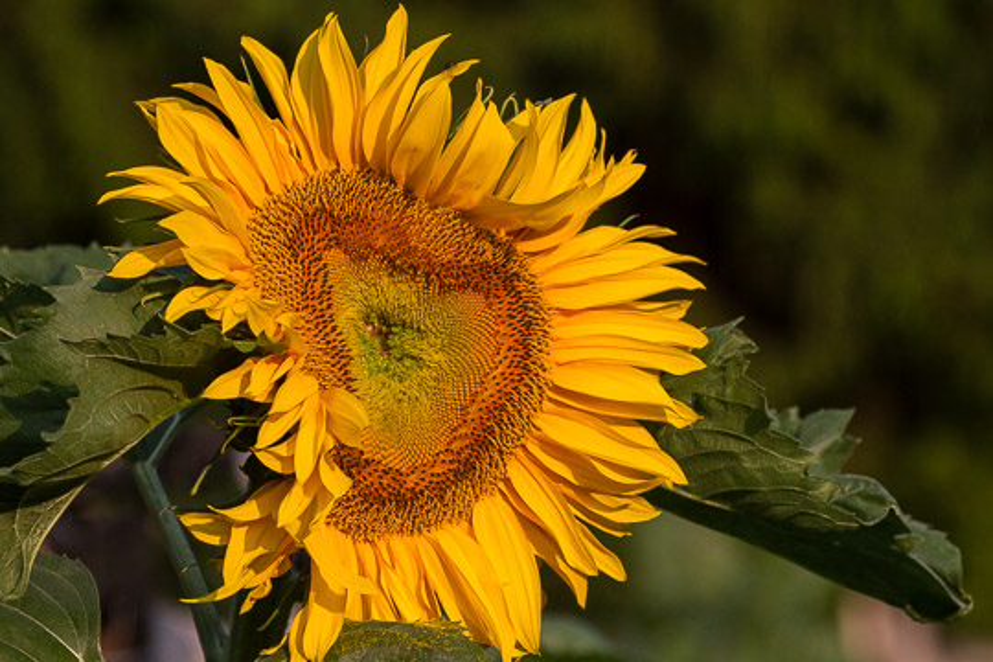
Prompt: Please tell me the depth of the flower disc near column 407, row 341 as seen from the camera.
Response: 81.4 centimetres.

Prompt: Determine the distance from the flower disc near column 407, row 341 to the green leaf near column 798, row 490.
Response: 15.8 centimetres.

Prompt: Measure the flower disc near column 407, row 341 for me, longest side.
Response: 13.6 centimetres.

